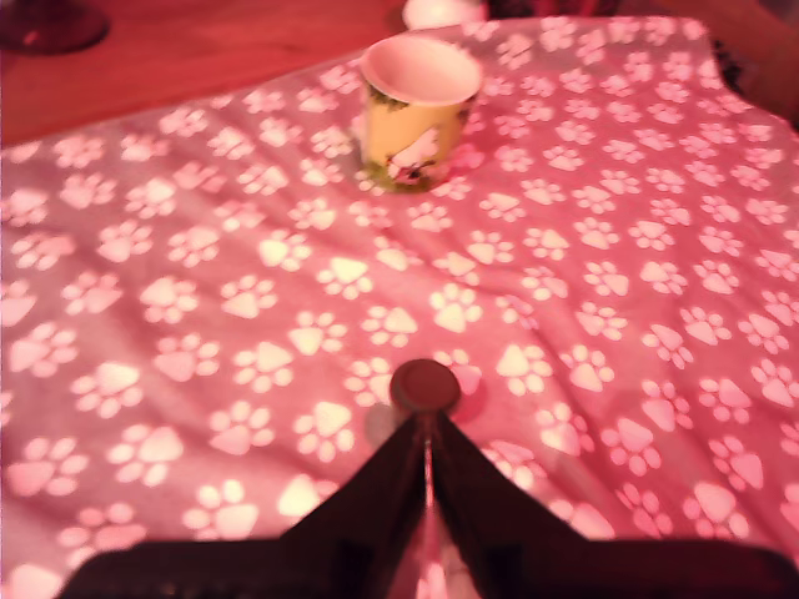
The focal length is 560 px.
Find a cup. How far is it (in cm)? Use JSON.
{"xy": [422, 84], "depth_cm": 42.9}
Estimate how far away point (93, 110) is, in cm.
43.2
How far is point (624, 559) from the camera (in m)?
0.054
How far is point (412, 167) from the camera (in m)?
0.406
